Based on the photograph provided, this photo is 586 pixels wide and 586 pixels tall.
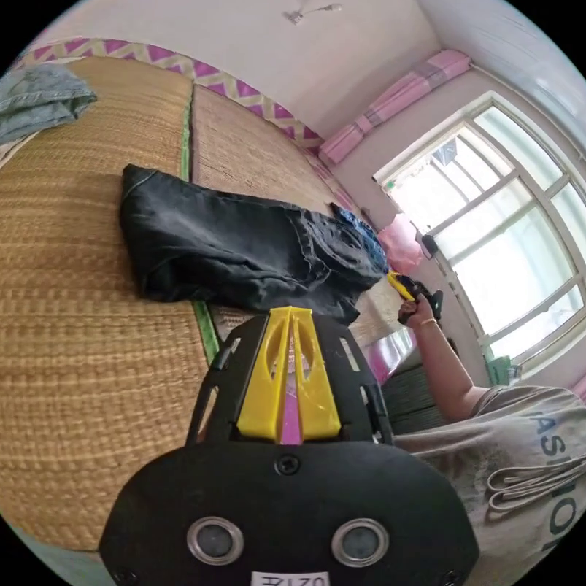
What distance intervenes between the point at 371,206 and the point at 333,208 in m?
1.398

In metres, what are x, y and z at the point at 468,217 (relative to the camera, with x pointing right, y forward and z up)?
(1.976, 1.746, 0.899)

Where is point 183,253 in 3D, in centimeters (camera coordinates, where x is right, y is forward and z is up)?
(-15.2, 26.3, 5.6)

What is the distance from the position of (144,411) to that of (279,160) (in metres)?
1.393

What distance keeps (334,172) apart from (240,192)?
257.0 cm

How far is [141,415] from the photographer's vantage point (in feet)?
0.551

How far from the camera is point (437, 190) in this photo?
82.14 inches

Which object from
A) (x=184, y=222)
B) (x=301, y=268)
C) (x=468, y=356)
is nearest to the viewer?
(x=184, y=222)

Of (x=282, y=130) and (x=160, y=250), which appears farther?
(x=282, y=130)

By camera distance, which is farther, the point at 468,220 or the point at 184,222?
the point at 468,220

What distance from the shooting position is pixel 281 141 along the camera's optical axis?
1627mm

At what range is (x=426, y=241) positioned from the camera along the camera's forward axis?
6.337 feet

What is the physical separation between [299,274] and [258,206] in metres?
0.217

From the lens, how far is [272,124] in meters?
2.095

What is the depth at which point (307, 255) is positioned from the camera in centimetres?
57.0

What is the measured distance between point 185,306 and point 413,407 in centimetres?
232.8

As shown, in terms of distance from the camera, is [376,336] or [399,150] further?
[399,150]

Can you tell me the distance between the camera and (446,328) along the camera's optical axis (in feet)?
6.032

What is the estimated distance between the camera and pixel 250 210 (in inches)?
20.32

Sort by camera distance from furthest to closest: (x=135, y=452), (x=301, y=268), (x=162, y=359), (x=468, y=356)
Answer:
(x=468, y=356) > (x=301, y=268) > (x=162, y=359) > (x=135, y=452)

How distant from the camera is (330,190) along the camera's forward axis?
1.674 meters

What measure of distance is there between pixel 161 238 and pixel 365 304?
0.745 m

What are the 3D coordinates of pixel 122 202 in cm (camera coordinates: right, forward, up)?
(-28.7, 25.9, 15.8)
